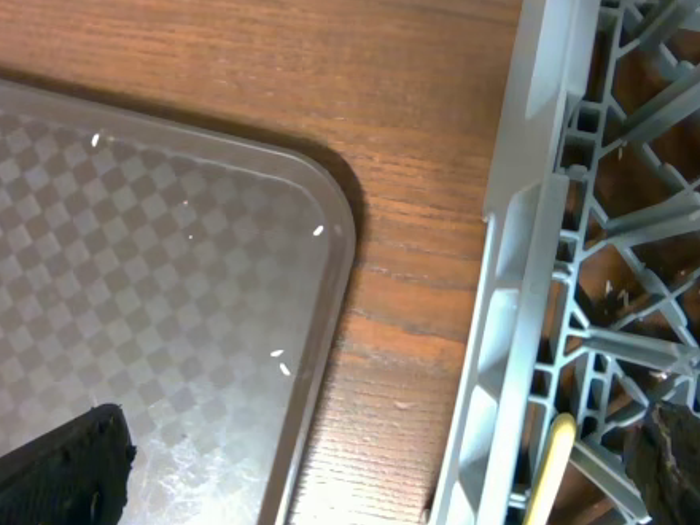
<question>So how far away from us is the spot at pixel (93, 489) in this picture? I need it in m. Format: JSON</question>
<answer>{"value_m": 0.086}</answer>
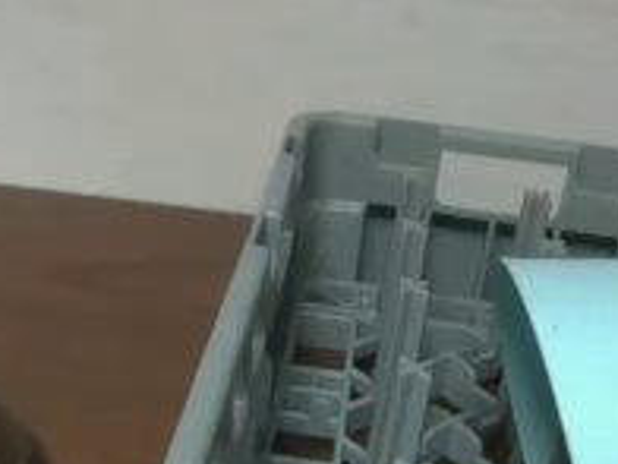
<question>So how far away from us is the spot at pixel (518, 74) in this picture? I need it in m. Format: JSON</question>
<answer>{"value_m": 0.585}</answer>
